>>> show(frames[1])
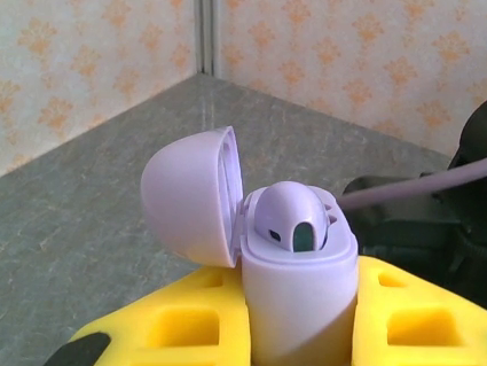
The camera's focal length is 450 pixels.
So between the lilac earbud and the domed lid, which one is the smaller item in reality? the lilac earbud
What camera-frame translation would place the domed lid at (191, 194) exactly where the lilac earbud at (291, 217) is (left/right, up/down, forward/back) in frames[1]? right: 1.6 cm, down: 0.4 cm and forward: 0.0 cm
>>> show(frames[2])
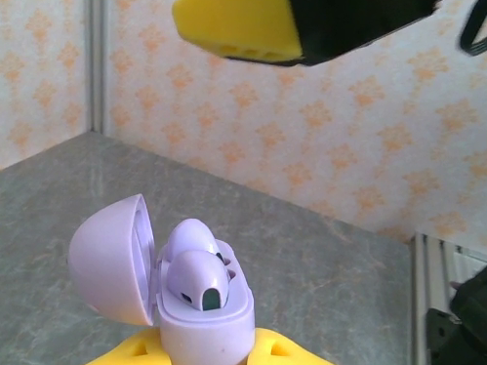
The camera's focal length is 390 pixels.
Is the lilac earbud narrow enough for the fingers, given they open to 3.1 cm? yes
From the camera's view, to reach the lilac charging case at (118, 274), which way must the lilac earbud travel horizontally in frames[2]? left
